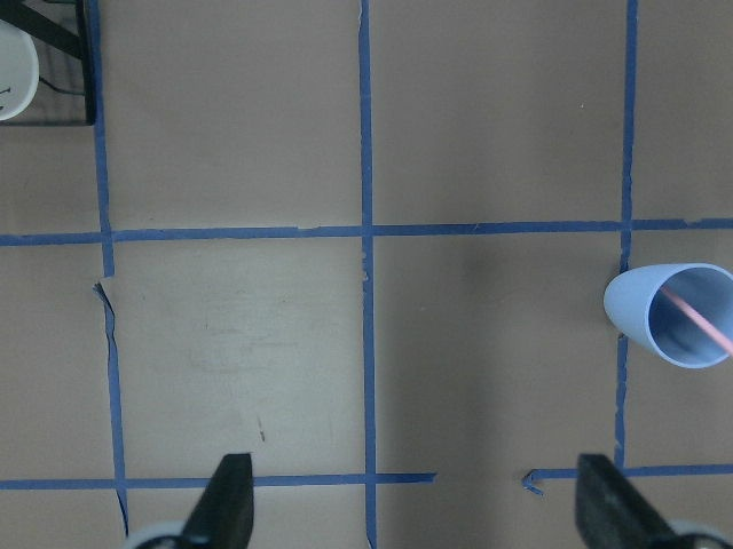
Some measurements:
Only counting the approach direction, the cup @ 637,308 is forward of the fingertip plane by 26.7 cm.
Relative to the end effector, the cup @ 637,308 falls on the right.
